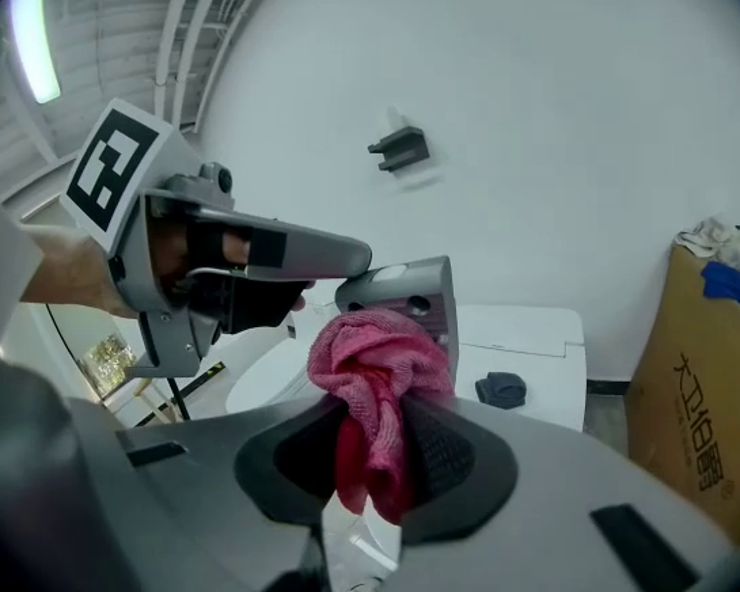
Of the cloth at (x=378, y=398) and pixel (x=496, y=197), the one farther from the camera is pixel (x=496, y=197).
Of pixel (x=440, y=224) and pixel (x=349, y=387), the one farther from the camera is pixel (x=440, y=224).
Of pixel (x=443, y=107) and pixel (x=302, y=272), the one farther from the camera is pixel (x=443, y=107).
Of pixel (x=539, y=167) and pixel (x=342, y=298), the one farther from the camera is pixel (x=539, y=167).
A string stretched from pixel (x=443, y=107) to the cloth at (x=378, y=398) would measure 75 centimetres.
